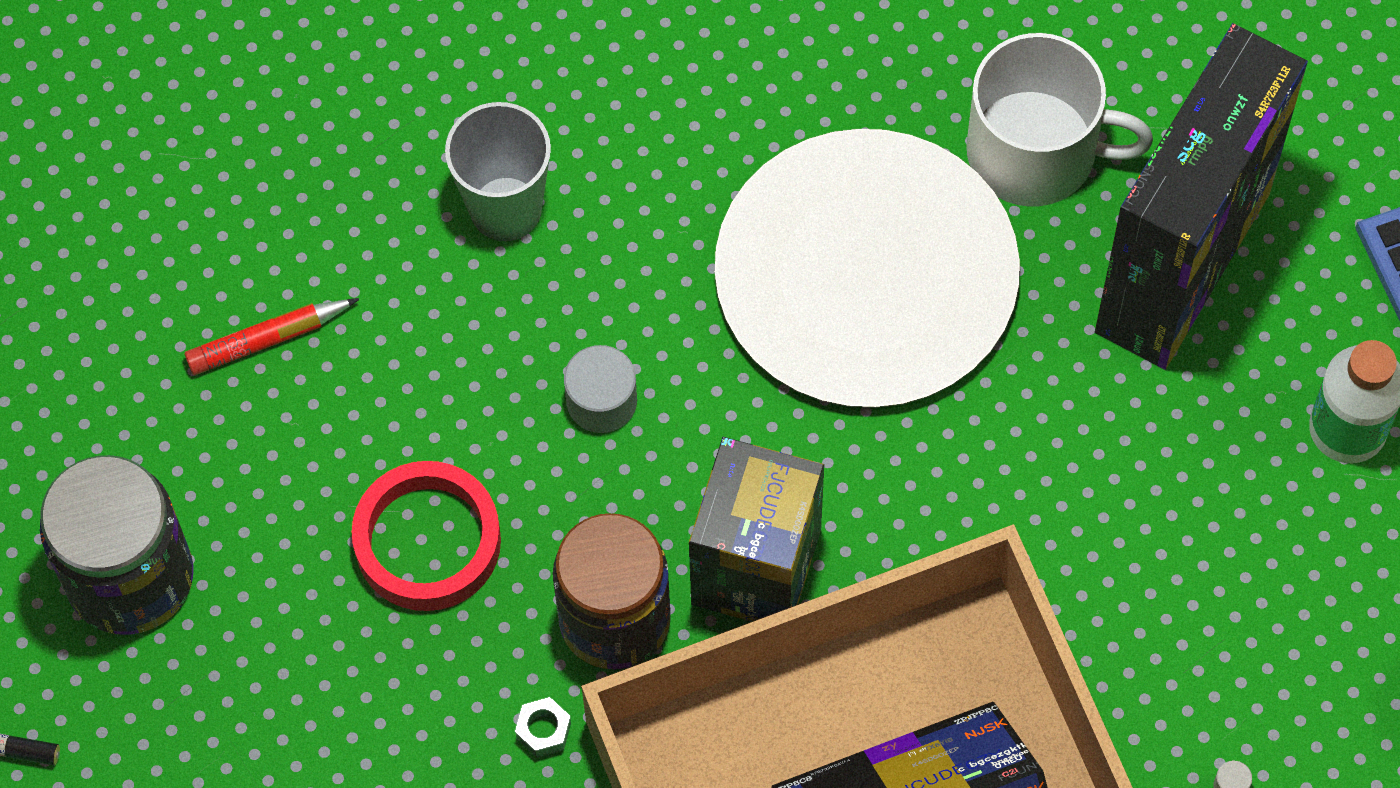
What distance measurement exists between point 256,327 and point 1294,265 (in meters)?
0.712

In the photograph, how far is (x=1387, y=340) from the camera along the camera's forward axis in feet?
8.707

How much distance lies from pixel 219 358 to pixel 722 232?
354 mm

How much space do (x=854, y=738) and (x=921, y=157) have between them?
1.376ft

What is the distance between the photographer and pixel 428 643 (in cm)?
257.9

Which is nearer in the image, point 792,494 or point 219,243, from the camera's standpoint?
point 792,494

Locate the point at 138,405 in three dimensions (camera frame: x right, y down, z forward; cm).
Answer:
(-38.2, 0.8, 264.6)

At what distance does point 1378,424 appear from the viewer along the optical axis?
8.396ft

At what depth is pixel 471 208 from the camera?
264.6cm

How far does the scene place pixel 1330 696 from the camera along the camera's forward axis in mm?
2557

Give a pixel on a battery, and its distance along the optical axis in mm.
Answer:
(29, 749), 2539 mm

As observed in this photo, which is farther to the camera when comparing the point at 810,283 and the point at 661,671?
the point at 810,283

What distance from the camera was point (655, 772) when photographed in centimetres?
254.0

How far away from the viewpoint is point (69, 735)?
2.557 m

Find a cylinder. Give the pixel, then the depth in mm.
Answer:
(600, 388), 2603 mm

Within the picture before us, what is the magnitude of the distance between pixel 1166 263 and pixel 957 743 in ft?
1.104

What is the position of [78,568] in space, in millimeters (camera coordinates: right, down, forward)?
(-395, 111, 2475)

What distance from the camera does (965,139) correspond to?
2.716 metres
